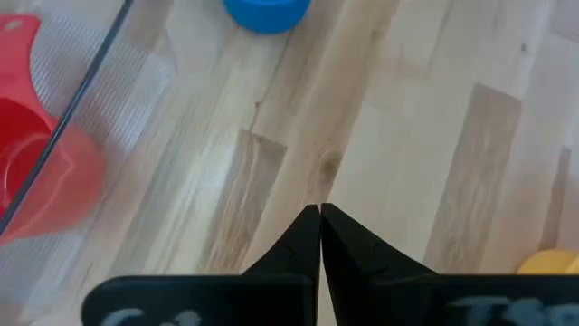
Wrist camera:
Getting the fingertips onto the blue cup at pixel (266, 16) requires moving 2.9 cm left, 8.5 cm up and 14.1 cm forward.
Straight-line range from the fingertips to the red measuring cup at pixel (63, 195): 16.1 cm.
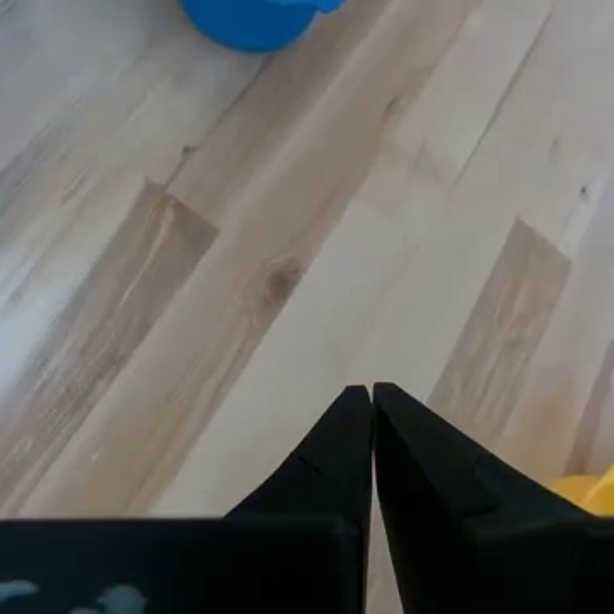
Getting the fingertips onto the blue cup at pixel (258, 26) requires moving 3.9 cm left, 9.3 cm up and 18.7 cm forward.
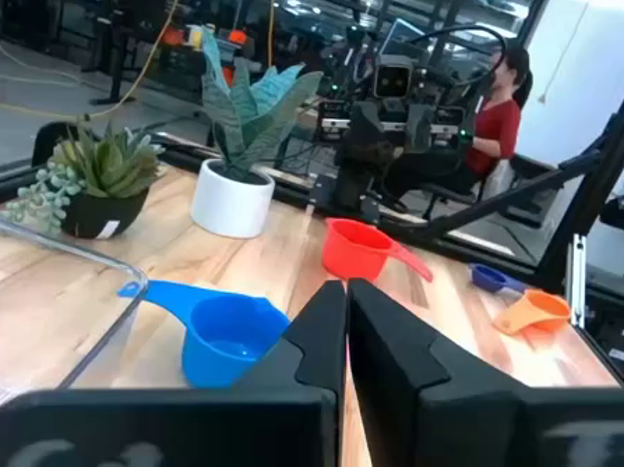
Getting the fingertips onto the blue cup at pixel (235, 325) requires moving 6.5 cm left, 14.7 cm down and 21.5 cm forward.
